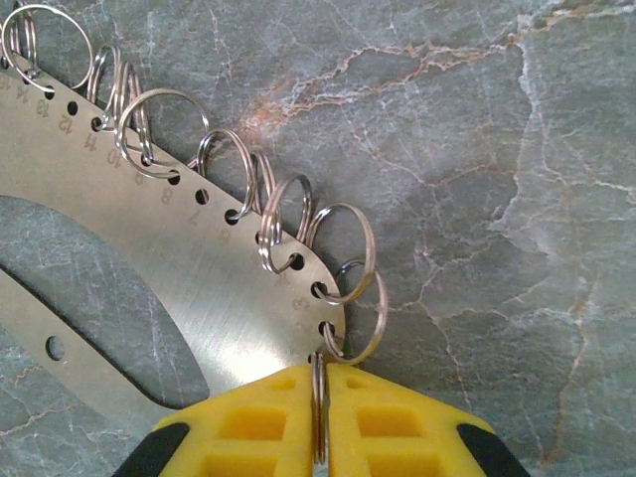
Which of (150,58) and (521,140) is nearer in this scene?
(521,140)

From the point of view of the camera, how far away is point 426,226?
0.289 feet

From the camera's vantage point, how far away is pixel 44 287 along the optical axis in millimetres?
124

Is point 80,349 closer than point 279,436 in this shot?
No

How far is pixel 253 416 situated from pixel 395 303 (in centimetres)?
4.0

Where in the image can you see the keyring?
(295, 262)

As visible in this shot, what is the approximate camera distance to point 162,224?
108 millimetres

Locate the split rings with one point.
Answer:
(343, 253)

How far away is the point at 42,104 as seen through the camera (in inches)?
4.61

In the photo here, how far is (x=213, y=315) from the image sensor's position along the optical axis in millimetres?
105

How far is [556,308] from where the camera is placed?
0.081 metres

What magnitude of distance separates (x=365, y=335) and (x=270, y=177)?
46 millimetres

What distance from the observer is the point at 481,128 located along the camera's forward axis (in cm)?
8.4

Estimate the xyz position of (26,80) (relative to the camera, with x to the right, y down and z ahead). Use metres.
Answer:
(-0.091, -0.047, 0.118)

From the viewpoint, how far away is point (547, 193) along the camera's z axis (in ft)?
0.264

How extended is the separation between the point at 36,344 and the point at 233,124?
9.8 centimetres

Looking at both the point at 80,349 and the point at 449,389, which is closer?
the point at 449,389

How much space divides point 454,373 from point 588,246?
0.039m

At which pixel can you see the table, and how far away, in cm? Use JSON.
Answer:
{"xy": [497, 149], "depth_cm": 8.3}

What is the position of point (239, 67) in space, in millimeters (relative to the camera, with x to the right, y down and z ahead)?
(-21, -43, 100)
